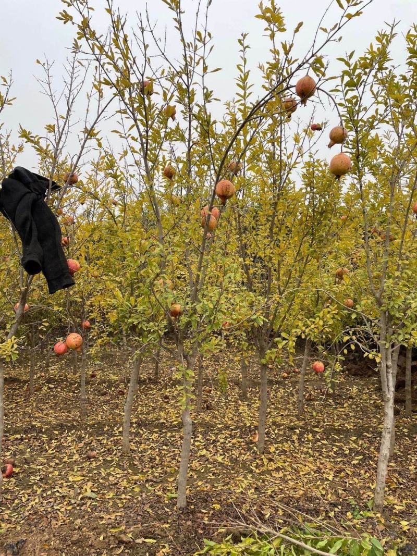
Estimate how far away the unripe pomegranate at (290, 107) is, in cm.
237.1
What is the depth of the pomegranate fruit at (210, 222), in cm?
280.3
